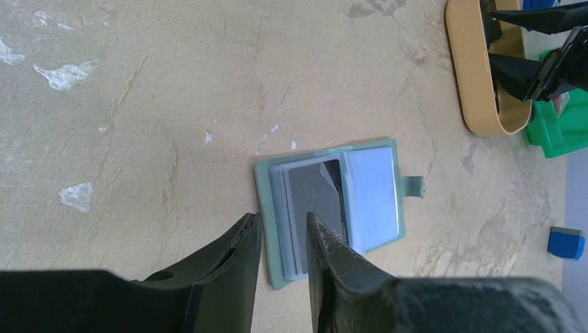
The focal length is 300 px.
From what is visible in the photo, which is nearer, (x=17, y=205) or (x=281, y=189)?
(x=17, y=205)

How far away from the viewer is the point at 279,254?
235 millimetres

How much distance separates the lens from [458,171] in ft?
1.244

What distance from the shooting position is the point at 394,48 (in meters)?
0.315

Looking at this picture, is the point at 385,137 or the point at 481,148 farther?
the point at 481,148

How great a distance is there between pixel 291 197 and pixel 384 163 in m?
0.112

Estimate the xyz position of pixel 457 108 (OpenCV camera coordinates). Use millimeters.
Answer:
(204, -78, 379)

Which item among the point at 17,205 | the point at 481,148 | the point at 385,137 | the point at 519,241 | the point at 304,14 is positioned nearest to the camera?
the point at 17,205

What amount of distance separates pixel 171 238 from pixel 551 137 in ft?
1.761

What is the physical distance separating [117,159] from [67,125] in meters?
0.031

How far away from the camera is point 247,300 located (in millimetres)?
105

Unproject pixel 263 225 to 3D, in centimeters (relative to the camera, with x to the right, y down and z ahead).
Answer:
(-2.8, 4.4, 23.2)

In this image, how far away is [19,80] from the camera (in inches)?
6.26

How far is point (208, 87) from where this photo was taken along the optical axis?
0.212 m

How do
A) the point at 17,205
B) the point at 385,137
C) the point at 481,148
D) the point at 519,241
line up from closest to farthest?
the point at 17,205, the point at 385,137, the point at 481,148, the point at 519,241

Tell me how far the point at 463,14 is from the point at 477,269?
0.326 metres

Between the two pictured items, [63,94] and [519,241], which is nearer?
[63,94]

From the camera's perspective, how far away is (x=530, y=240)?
1.622 feet

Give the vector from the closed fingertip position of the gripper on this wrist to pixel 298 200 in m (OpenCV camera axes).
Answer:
(0.008, -0.001, 0.085)

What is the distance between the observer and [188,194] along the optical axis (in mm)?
205

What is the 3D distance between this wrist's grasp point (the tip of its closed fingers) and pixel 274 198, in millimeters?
83

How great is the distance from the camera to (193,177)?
8.16 inches

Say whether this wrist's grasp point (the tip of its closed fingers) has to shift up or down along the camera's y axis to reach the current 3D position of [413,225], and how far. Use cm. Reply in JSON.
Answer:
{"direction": "down", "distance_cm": 3.7}

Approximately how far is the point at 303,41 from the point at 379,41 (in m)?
0.095

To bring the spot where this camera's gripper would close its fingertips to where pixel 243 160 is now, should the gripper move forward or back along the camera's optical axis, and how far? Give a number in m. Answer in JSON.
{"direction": "forward", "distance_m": 0.079}

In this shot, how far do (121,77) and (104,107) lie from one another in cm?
2.2

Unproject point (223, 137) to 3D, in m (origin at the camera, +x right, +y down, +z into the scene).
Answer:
(-0.055, -0.023, 0.218)
